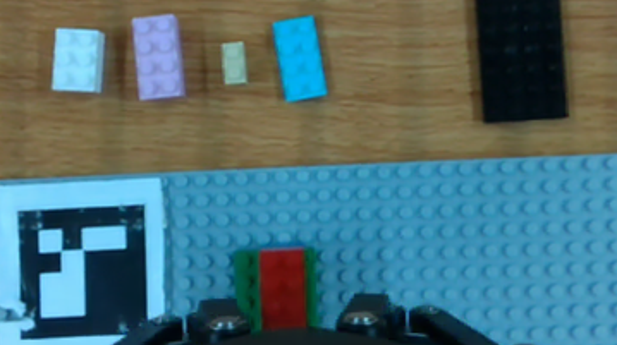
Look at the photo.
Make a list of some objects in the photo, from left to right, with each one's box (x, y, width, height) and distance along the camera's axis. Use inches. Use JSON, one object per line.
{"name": "white lego brick", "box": [52, 27, 53, 66], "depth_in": 11.9}
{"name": "purple lego brick", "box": [132, 14, 54, 87], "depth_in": 11.8}
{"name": "white lego brick", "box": [222, 41, 25, 45], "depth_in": 11.9}
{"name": "green lego brick", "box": [232, 251, 29, 82], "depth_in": 11.9}
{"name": "red lego brick", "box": [260, 249, 48, 81], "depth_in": 11.1}
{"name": "blue lego brick", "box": [273, 17, 55, 84], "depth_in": 12.0}

